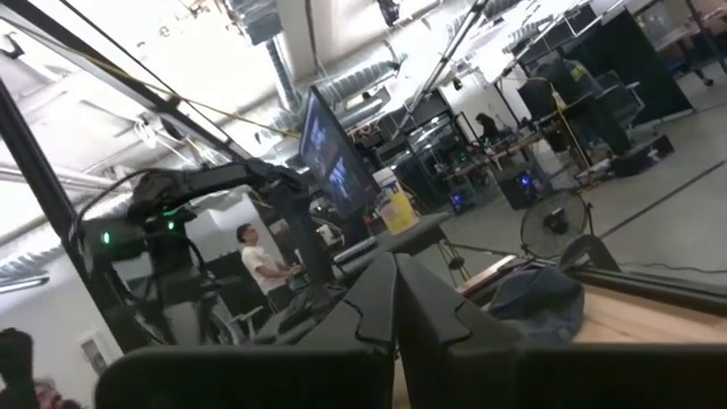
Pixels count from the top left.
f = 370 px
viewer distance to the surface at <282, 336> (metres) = 1.09
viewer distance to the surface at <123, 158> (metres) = 4.09
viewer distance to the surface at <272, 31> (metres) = 2.98
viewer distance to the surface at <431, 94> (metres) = 5.44
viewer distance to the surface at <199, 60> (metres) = 3.18
